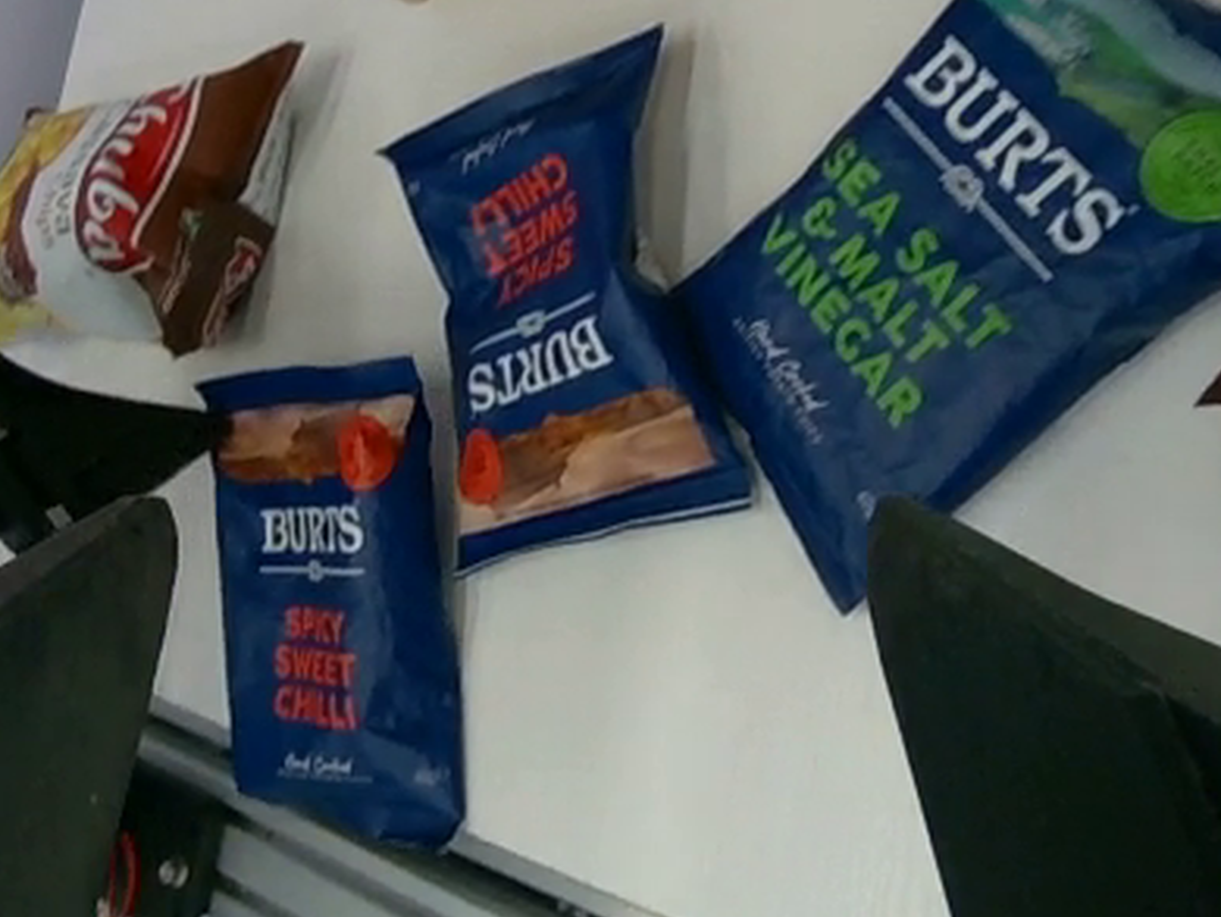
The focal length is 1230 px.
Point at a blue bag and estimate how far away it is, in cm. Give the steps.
Position in the image: (1091, 145)
Edges: (893, 77), (1119, 361)
Size in pixels = √((1119 − 893)² + (361 − 77)²) = 363 px
True size ≈ 10.9 cm
Distance = focal length × true size / size in pixels = 1230 × 10.9 / 363 = 36.9 cm
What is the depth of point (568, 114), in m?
0.466
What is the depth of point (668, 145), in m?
0.483
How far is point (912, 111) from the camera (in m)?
0.373
